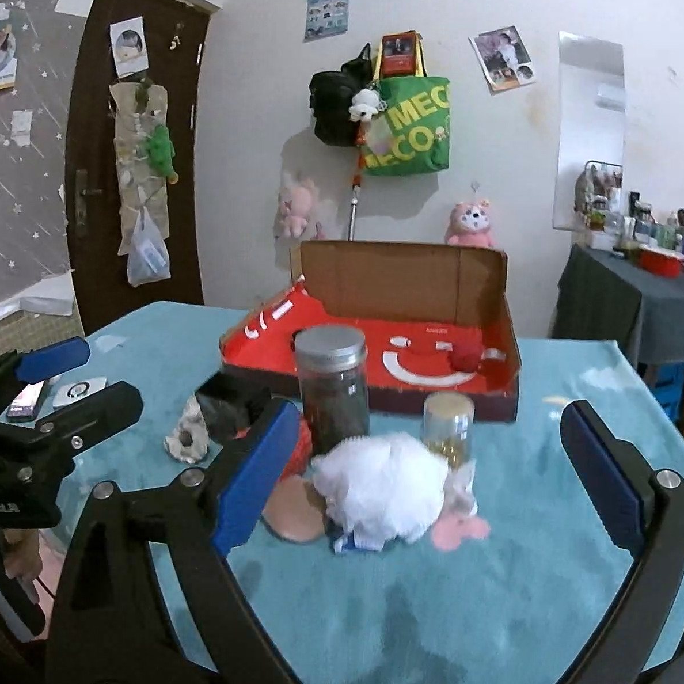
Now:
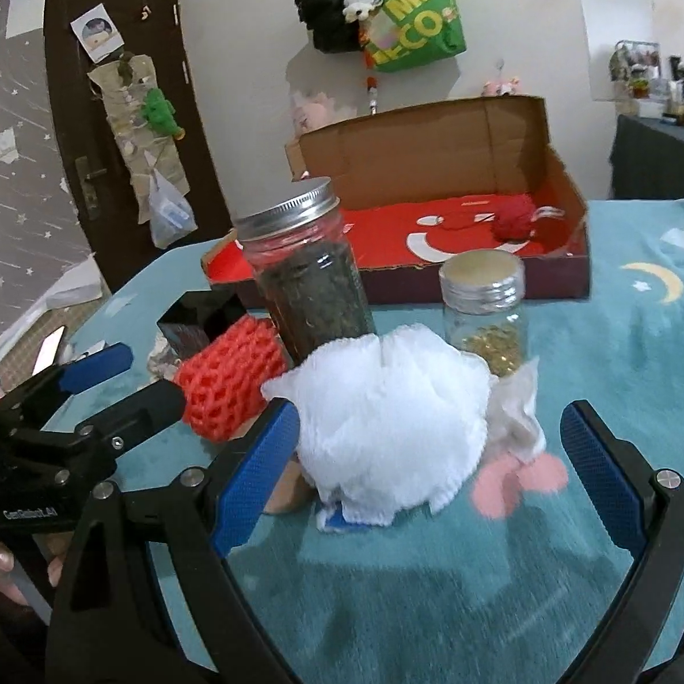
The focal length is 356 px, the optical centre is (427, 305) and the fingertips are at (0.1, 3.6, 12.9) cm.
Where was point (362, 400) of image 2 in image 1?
[381, 474]
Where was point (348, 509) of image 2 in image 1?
[359, 538]
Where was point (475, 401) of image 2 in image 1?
[439, 481]
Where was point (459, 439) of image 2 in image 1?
[430, 502]
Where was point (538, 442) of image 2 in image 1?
[473, 508]
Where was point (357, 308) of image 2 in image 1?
[364, 417]
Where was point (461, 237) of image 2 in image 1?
[424, 362]
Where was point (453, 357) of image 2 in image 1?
[430, 456]
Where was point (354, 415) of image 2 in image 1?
[375, 482]
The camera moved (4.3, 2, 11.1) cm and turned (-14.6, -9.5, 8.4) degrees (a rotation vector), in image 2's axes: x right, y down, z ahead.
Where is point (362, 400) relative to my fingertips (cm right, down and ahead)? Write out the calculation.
Same point in image 1: (381, 474)
Lens distortion: large, but it mostly cancels out here
Corrected for the turn = (381, 474) rotated by (14.6, 9.5, -8.4) degrees = (458, 373)
Disparity in x = 458 - 362 = 96 px
Pixels from centre = 458 - 427 = 31 px
Depth = (focal length × move right - pixels from centre × move ahead) / disparity = (356 × 4.3 - 31 × 11.1) / 96 = (1530.8 - 344.1) / 96 = 1186.7 / 96 = 12.4 cm
Right of the camera ≈ -2.4 cm
Down from the camera ≈ 3.4 cm
Offset = (right, down, depth) - fingertips = (-2.4, 3.4, 12.4) - (0.1, 3.6, 12.9) = (-2.5, -0.2, -0.5) cm
If I closed now, would that point be between the fingertips? maybe
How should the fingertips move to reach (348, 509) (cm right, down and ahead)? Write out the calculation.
Same point in image 1: (359, 538)
Lens distortion: large, but it mostly cancels out here
Corrected for the turn = (359, 538) rotated by (14.6, 9.5, -8.4) degrees = (447, 426)
Disparity in x = 447 - 348 = 99 px
Pixels from centre = 447 - 427 = 20 px
Depth = (focal length × move right - pixels from centre × move ahead) / disparity = (356 × 4.3 - 20 × 11.1) / 99 = (1530.8 - 222) / 99 = 1308.8 / 99 = 13.2 cm
Right of the camera ≈ -3.4 cm
Down from the camera ≈ 8.7 cm
Offset = (right, down, depth) - fingertips = (-3.4, 8.7, 13.2) - (0.1, 3.6, 12.9) = (-3.5, 5.1, 0.3) cm
If I closed now, would that point be between the fingertips? no
